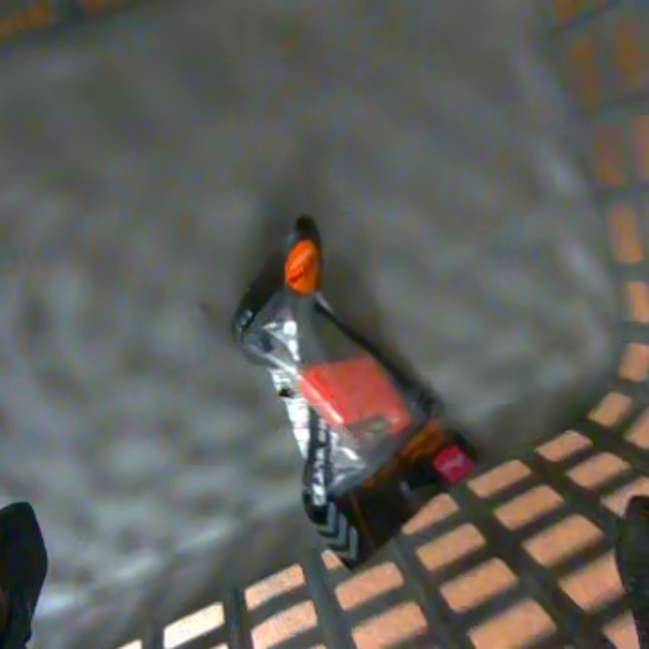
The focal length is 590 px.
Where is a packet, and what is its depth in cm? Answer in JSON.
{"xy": [343, 406], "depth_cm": 24.1}
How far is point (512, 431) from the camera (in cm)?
27.2
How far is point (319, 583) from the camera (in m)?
0.229
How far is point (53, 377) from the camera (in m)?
0.232
